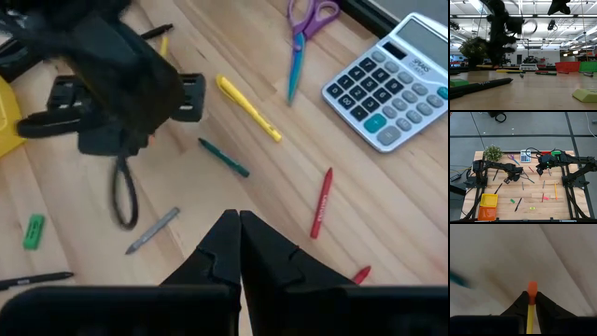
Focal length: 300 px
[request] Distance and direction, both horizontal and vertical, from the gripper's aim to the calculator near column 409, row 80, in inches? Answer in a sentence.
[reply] Shift 8.9 inches to the right and 1.2 inches up.
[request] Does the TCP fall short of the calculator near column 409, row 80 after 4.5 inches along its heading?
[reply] Yes
